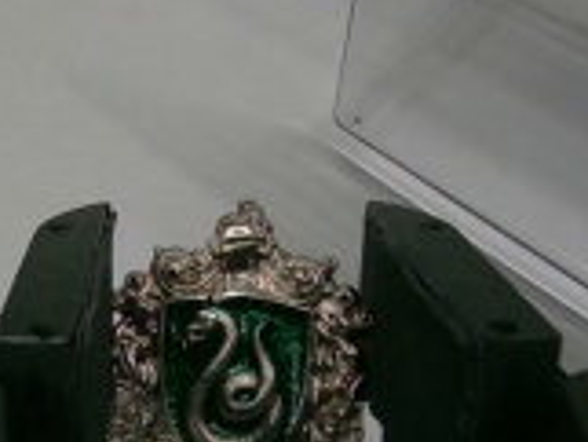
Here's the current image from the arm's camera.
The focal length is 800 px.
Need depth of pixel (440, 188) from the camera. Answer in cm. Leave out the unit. 16.7
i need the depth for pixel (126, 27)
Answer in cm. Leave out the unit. 18.4
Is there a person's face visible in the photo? No, there is no person's face visible in the photo.
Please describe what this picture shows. An ornate metallic crest with a snake on a green shield sits between two dark gripper jaws, with a clear transparent object on the pale surface behind it.
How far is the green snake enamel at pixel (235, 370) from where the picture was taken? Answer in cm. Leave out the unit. 8.2
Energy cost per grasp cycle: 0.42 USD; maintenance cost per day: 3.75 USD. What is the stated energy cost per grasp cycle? 0.42 USD
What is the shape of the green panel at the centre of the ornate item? The green panel is shaped like a shield.
